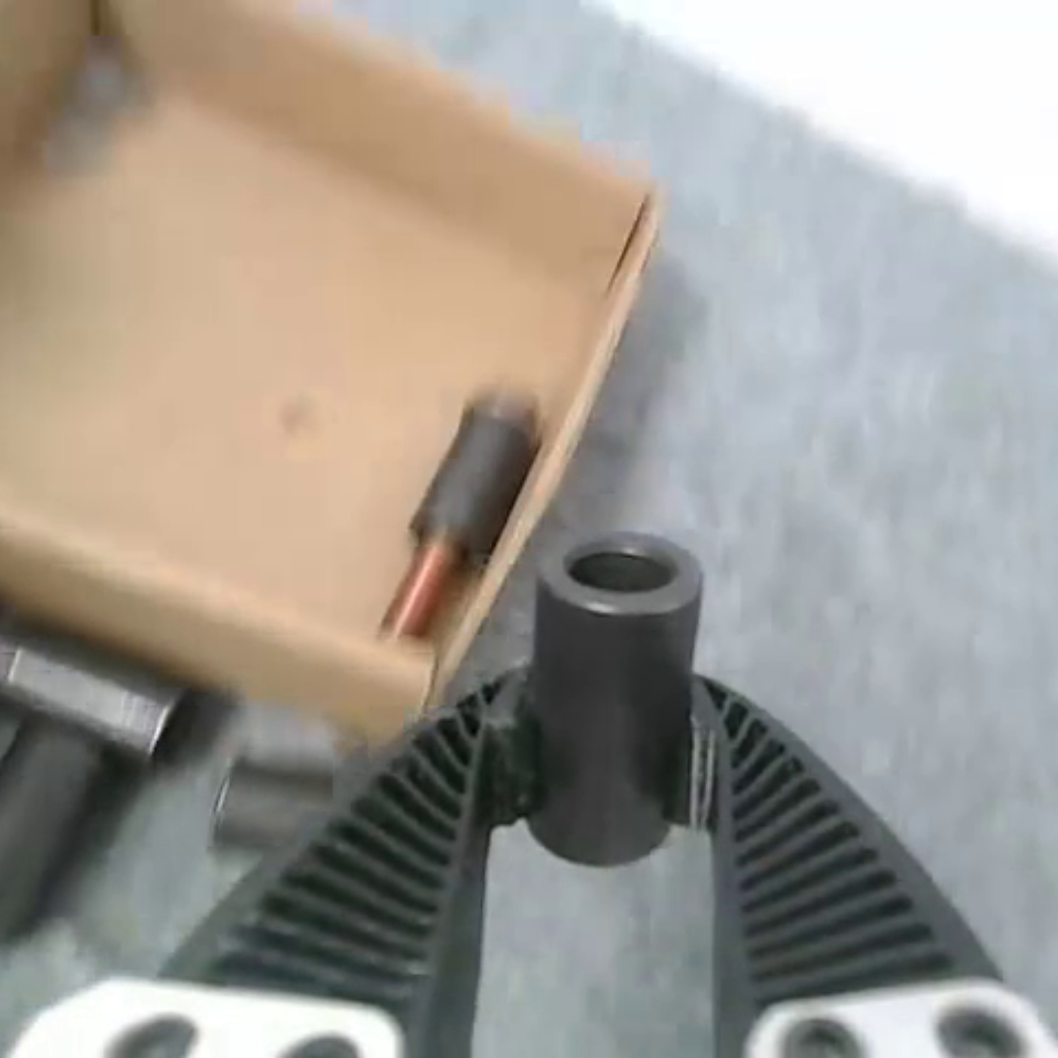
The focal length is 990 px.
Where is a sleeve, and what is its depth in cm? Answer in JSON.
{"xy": [618, 640], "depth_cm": 10.6}
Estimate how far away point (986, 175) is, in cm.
36.6
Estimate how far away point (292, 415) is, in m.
0.24
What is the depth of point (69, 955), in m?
0.17
